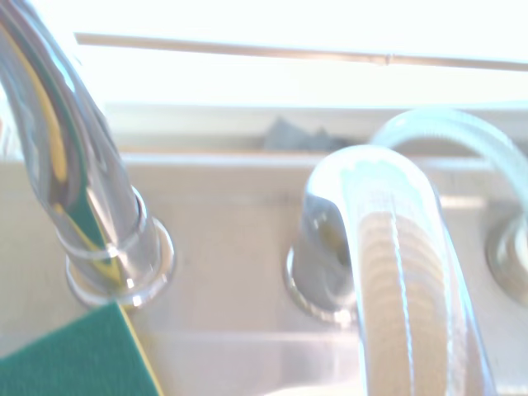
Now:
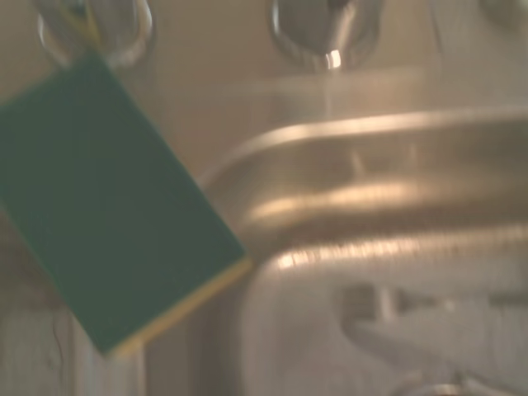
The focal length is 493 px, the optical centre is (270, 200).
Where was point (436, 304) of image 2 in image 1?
out of view
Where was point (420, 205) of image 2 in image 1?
out of view
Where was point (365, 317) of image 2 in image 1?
out of view
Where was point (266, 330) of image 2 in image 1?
out of view
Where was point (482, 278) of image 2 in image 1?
out of view
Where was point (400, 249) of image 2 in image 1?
out of view
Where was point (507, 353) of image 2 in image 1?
out of view
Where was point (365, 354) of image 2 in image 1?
out of view
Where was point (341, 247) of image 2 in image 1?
out of view
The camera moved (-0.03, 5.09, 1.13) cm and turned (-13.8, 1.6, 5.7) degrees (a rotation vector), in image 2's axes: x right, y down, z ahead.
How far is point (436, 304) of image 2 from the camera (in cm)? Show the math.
Same point in image 1: out of view, so can't triangulate
Estimated depth: about 38.3 cm
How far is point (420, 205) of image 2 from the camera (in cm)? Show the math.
Same point in image 1: out of view, so can't triangulate
Estimated depth: about 38.8 cm
